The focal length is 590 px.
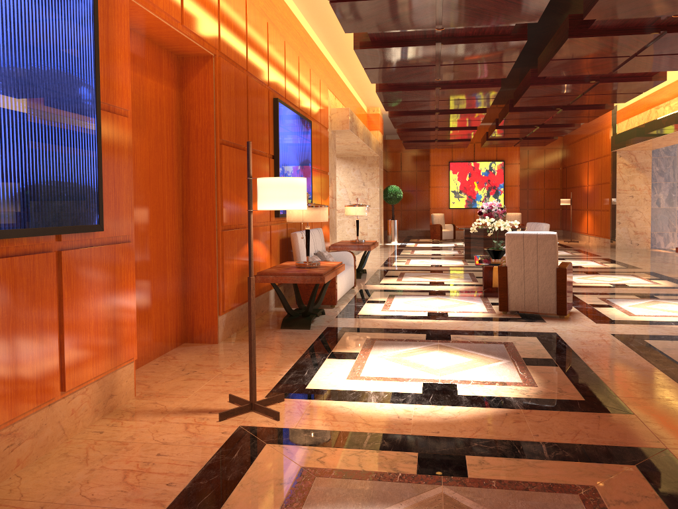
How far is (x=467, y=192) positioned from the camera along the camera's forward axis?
21.6 m

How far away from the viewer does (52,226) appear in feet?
9.62

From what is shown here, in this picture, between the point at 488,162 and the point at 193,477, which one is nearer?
the point at 193,477

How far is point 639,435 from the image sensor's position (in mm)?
3193

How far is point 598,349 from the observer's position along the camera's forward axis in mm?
5089

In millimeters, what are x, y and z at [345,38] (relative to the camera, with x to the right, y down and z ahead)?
(110, -3351, 10238)

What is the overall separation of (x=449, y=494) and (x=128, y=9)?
341cm

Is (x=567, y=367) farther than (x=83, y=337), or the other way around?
(x=567, y=367)

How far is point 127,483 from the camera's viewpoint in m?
2.69

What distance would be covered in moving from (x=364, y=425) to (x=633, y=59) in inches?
283

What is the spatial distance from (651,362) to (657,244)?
13412 mm

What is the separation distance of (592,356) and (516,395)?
1.35 metres

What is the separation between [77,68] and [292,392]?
2399 millimetres

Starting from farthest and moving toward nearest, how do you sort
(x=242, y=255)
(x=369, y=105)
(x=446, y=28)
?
(x=369, y=105) → (x=446, y=28) → (x=242, y=255)

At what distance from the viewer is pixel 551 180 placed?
23235 millimetres

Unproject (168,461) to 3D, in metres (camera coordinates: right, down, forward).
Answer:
(-0.85, 1.15, 2.92)

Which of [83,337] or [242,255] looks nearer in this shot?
[83,337]

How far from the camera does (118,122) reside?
12.0 feet

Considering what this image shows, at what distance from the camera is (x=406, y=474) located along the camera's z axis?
2.76 m

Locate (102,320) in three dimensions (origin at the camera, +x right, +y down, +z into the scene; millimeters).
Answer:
(-1396, 527, 3460)

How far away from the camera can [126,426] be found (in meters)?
3.39

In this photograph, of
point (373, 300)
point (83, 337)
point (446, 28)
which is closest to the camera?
point (83, 337)

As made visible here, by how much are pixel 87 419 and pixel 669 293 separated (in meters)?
7.80
